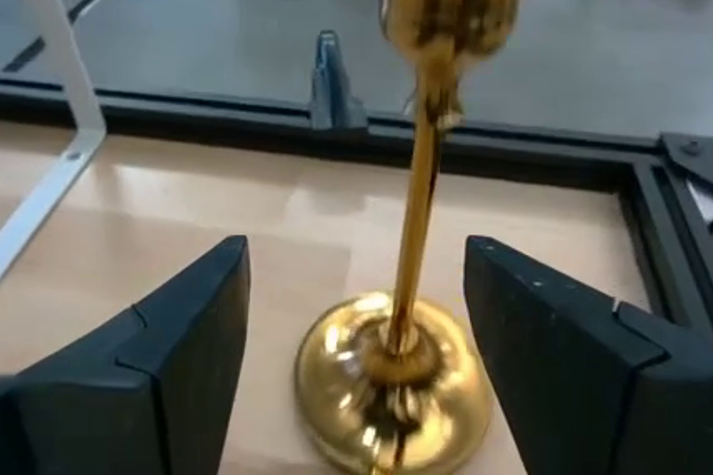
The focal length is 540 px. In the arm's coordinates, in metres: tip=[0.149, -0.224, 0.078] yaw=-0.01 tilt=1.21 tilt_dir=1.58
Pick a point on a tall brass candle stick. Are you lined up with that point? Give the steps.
Tall brass candle stick: at (392, 389)
Going straight down, the gripper lands at: (368, 431)
Error right in the picture: about 0.008 m
Error up in the picture: about 0.011 m
Picture right, in the arm's axes = (cos(yaw), sin(yaw)) = (cos(-0.01), sin(-0.01)) = (1.000, -0.010)
Picture up, in the arm's axes = (-sin(yaw), cos(yaw)) = (0.010, 1.000)
Move = error right * picture right + error up * picture up = 0.008 * (1.000, -0.010) + 0.011 * (0.010, 1.000) = (0.008, 0.011) m
New position = tip + move = (0.149, -0.224) + (0.008, 0.011) = (0.157, -0.213) m
Distance to move = sqrt(0.008^2 + 0.011^2) = 0.014 m
Lined up (within 0.02 m)? 0.014 < 0.02, so yes
